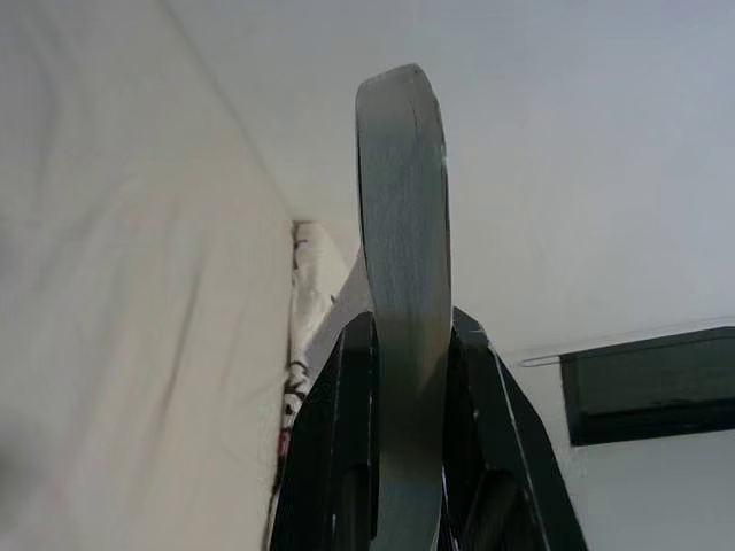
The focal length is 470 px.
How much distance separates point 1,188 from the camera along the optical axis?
0.400m

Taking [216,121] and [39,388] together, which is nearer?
[39,388]

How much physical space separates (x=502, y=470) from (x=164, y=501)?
518 millimetres

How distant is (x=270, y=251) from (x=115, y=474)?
507 millimetres

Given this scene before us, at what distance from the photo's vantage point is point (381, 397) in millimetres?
86

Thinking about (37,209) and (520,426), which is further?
(37,209)

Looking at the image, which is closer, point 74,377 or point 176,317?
point 74,377

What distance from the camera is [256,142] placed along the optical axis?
923mm

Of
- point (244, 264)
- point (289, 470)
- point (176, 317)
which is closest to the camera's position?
point (289, 470)

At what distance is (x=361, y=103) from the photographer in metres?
0.094

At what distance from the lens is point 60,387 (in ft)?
1.323

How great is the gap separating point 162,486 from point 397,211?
1.665ft

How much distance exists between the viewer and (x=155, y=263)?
55.8 cm

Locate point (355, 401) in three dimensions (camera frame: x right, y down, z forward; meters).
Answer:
(-0.003, 0.019, 0.073)

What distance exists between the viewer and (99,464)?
16.48 inches

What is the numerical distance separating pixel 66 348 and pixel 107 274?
0.302ft

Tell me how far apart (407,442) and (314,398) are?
2.4 cm

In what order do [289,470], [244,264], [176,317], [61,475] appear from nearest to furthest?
[289,470], [61,475], [176,317], [244,264]

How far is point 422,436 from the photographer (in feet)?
0.287

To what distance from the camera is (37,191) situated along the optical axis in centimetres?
43.0

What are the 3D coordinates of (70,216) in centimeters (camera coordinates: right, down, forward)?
(-29.7, -5.9, 45.7)

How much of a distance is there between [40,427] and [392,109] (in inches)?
16.75

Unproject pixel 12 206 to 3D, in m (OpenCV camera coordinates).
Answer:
(-0.314, -0.061, 0.405)
